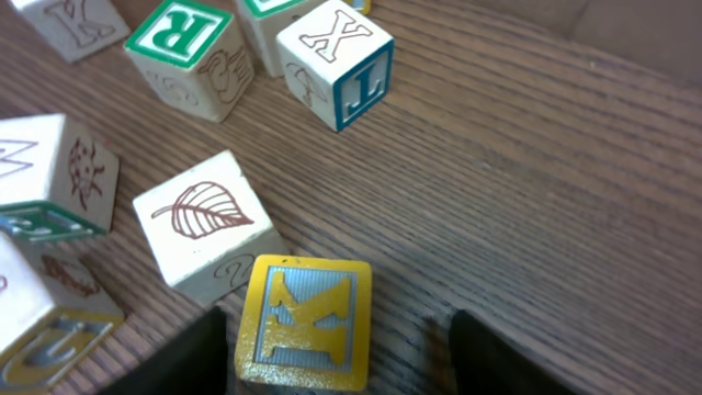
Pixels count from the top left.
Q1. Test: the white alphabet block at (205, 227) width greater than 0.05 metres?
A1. No.

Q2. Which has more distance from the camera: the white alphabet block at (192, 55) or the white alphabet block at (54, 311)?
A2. The white alphabet block at (192, 55).

